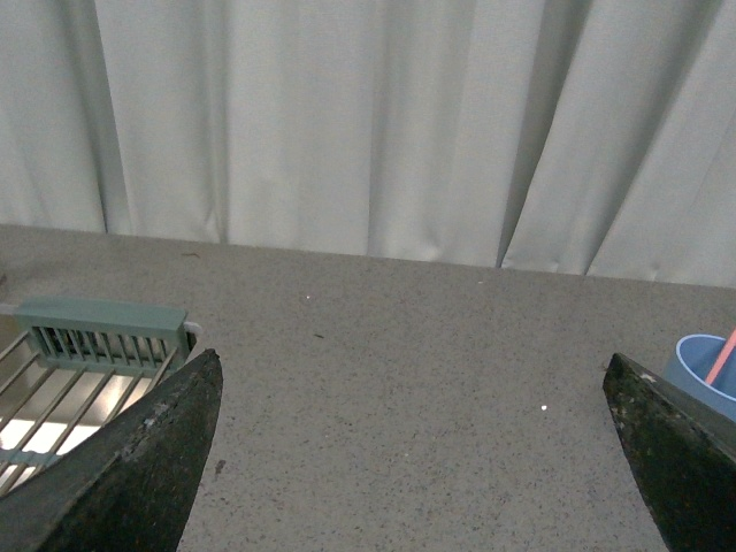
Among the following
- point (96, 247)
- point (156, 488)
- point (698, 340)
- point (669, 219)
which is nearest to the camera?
point (156, 488)

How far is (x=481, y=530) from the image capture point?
347 millimetres

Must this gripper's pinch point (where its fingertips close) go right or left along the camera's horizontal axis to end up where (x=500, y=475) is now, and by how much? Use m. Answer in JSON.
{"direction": "right", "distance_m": 0.104}

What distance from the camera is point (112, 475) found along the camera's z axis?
0.064 m

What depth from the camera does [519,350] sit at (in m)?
0.522

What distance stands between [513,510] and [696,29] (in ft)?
1.748

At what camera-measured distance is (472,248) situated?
652mm

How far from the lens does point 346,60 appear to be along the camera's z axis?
528 mm

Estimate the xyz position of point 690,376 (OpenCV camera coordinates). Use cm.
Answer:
(25.2, 7.3, 35.6)

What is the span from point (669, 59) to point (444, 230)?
0.323 metres

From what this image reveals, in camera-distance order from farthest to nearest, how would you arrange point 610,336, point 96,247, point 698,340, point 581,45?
point 96,247 > point 610,336 > point 581,45 > point 698,340

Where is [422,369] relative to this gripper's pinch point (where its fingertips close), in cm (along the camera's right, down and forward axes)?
(4.9, 7.0, 38.4)

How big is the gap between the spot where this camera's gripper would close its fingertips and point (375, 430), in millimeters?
334

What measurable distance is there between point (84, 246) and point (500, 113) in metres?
0.587

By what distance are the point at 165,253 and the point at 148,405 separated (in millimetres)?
620

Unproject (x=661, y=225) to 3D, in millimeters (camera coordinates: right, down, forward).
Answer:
(390, -75, 603)

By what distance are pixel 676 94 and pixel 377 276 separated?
1.348 feet

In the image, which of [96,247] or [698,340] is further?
[96,247]

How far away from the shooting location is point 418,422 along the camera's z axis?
42.7 cm

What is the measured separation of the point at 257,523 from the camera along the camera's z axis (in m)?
0.340

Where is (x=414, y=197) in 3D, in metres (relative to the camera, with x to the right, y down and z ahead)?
(0.063, -0.116, 0.622)

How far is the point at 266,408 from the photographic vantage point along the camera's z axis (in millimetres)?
429

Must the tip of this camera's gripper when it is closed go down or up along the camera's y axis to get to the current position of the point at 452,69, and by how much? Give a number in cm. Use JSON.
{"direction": "up", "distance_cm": 26.8}

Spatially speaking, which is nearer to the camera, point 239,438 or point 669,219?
point 239,438

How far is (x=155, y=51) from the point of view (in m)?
0.539

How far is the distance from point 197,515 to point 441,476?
0.194m

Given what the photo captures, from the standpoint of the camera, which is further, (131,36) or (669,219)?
(669,219)
